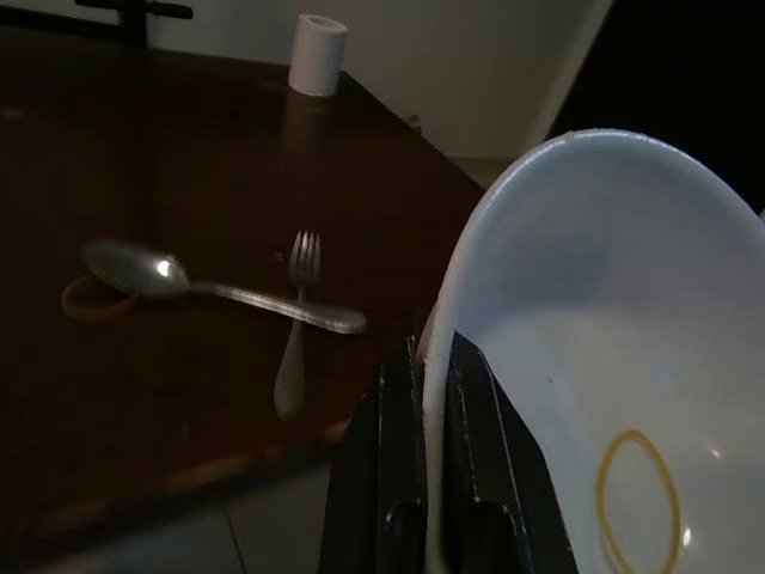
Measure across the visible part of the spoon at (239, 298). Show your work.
Physical size ≈ 18.3 cm
Endpoints: (84, 257), (361, 331)
Size in the image = √((361 - 84)² + (331 - 257)²) = 287 px
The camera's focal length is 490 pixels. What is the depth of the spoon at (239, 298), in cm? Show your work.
Depth = focal length · physical size / size in the image = 490 · 18.3 / 287 = 31.2 cm
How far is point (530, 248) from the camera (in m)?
0.131
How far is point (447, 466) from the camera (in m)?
0.074
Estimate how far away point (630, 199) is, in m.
0.131
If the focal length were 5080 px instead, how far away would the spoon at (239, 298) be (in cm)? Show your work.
Depth = focal length · physical size / size in the image = 5080 · 18.3 / 287 = 323.9 cm
